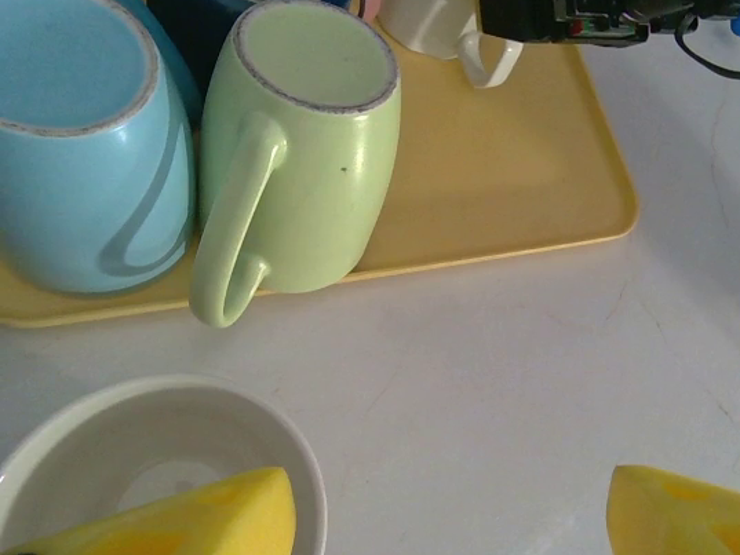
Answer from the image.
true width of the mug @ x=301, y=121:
7.2 cm
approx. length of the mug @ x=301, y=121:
12.0 cm
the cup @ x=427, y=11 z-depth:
31.9 cm
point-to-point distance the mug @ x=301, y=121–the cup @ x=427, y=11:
18.4 cm
